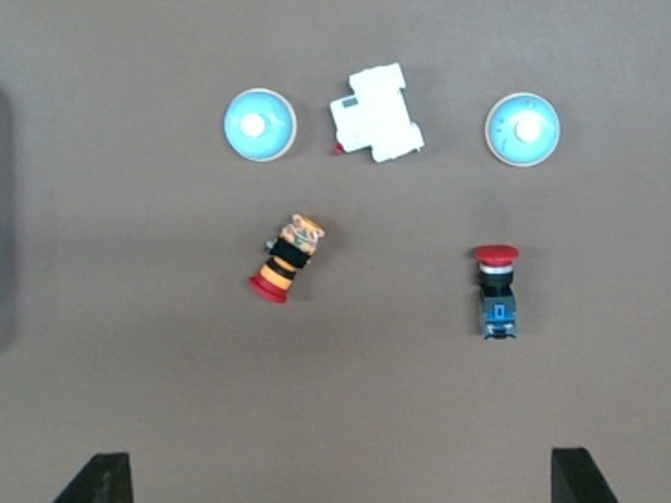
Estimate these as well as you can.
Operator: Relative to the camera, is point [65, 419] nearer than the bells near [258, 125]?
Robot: No
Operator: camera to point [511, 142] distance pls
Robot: 23.2 inches
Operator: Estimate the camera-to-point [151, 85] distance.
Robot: 25.5 inches
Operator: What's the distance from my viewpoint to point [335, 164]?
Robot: 25.3 inches
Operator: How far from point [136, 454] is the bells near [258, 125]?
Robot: 13.6 inches
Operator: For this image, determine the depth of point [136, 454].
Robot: 28.1 inches
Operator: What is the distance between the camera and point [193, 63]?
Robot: 25.2 inches
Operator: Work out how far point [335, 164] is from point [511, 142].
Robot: 6.2 inches
